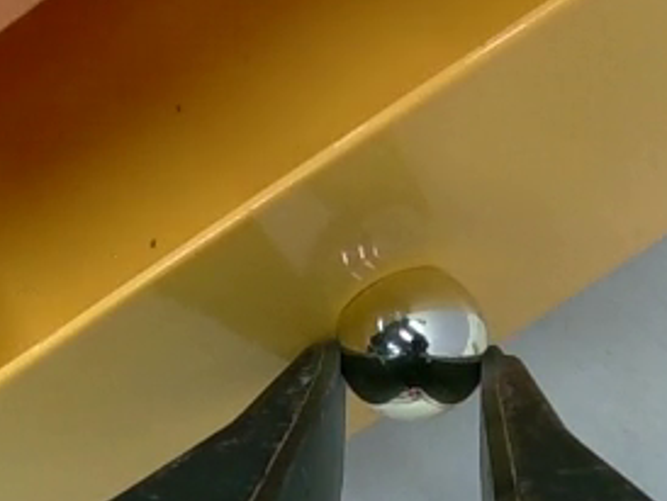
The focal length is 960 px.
Input: does the camera sit more than 0.21 meters from the yellow drawer @ column 663, row 88
Answer yes or no.
Output: no
Input: Which of the spot at column 356, row 290 or the spot at column 281, row 210 is the shorter distance from the camera? Reply in plain English.
Output: The spot at column 281, row 210 is nearer.
Input: Give me the range from the camera to the spot at column 300, row 334. Measure in meters. Reply in plain English.
Output: About 0.152 meters.
Input: Give an estimate of the distance between the spot at column 281, row 210 and the spot at column 356, row 290. Measure in meters. Reply in plain English.
Output: I'd say 0.027 meters.
